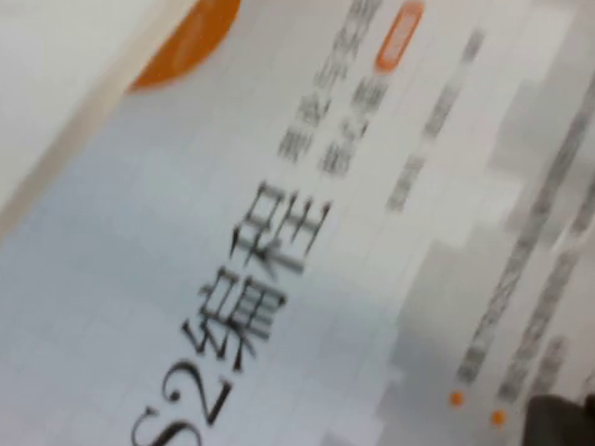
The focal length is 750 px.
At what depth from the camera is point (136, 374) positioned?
165 millimetres

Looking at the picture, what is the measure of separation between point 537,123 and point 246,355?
0.079m

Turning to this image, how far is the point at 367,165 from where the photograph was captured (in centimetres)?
16.9

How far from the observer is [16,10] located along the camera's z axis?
0.188 meters

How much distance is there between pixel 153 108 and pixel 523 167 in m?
0.089

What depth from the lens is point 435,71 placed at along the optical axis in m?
0.173

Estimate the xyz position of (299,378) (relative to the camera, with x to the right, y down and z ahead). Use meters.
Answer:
(0.001, 0.033, 0.157)

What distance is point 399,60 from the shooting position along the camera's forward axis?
0.579 ft

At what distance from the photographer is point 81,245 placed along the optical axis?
179mm

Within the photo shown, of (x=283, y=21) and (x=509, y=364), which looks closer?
(x=509, y=364)

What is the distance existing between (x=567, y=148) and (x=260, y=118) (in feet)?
0.225

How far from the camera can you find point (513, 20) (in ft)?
0.567

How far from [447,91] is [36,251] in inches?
4.08

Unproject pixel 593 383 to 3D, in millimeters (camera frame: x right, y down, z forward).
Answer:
(56, 30, 144)

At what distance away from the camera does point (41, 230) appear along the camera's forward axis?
7.20 inches

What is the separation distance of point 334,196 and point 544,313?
1.98 inches

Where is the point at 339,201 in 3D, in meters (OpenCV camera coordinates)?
(0.009, -0.005, 0.168)

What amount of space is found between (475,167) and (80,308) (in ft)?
0.310

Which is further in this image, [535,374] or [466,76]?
[466,76]

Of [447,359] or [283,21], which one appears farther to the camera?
[283,21]

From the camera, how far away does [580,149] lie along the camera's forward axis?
15.9cm
